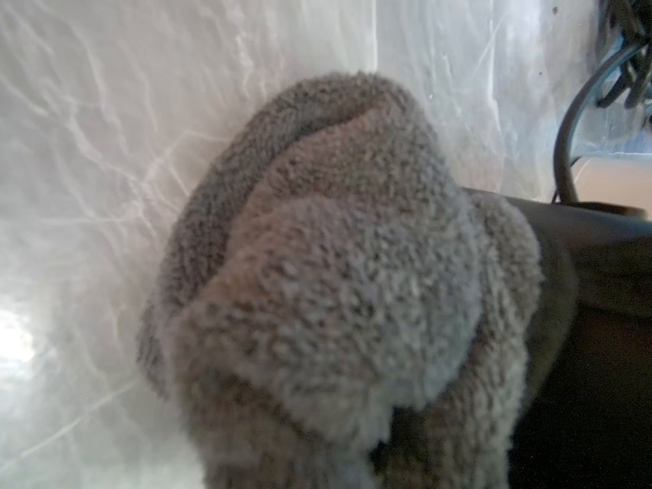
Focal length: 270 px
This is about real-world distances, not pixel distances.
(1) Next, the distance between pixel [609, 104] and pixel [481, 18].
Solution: 0.19 m
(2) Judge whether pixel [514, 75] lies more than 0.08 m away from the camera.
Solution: Yes
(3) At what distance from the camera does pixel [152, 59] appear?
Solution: 0.07 m
